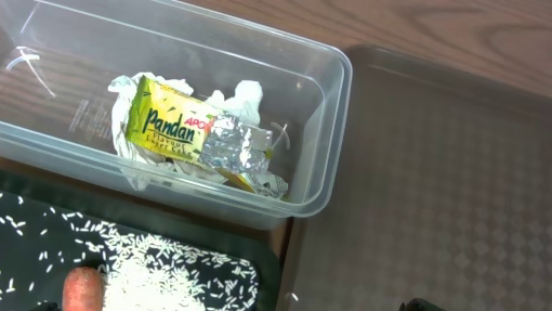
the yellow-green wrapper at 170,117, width 6.2 centimeters
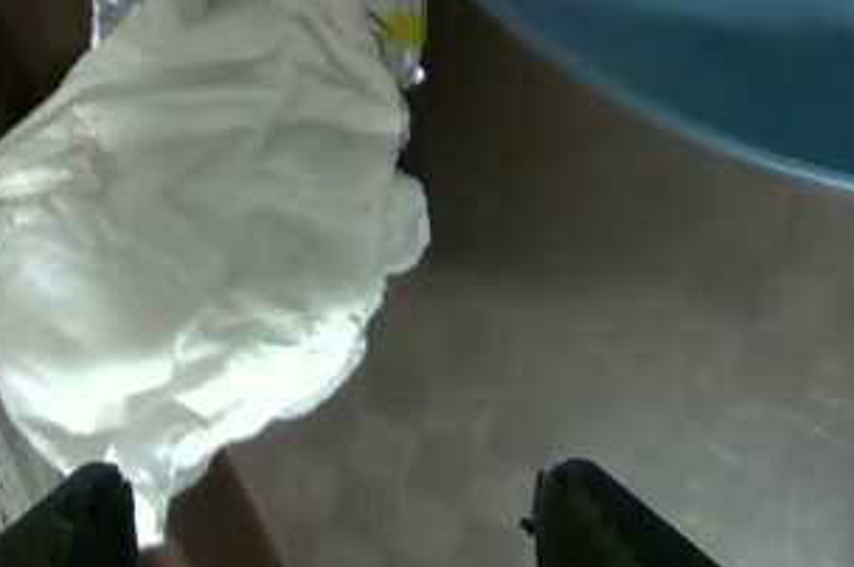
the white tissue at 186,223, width 8.5 centimeters
